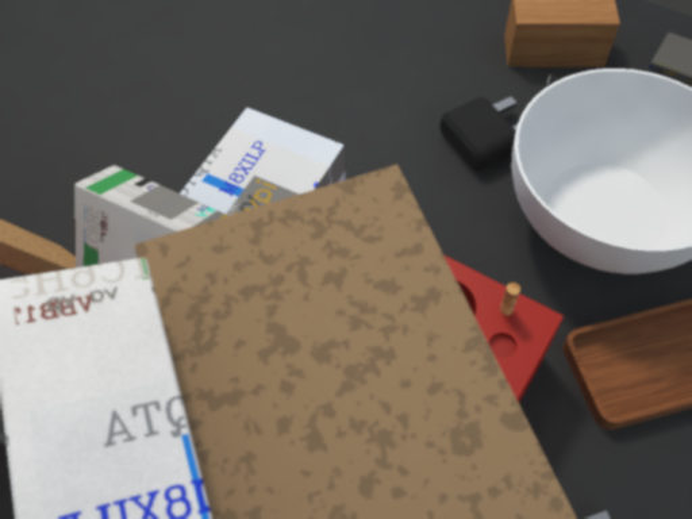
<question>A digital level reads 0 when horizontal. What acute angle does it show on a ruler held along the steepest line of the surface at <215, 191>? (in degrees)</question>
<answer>0 deg.</answer>
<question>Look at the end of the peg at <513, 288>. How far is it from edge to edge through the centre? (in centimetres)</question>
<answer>0.6 centimeters.</answer>
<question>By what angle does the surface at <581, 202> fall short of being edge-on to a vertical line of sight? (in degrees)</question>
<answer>90 deg.</answer>
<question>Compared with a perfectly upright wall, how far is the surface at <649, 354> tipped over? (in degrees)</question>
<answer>90 deg.</answer>
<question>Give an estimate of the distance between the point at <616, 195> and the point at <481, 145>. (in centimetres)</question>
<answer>8.7 centimeters.</answer>
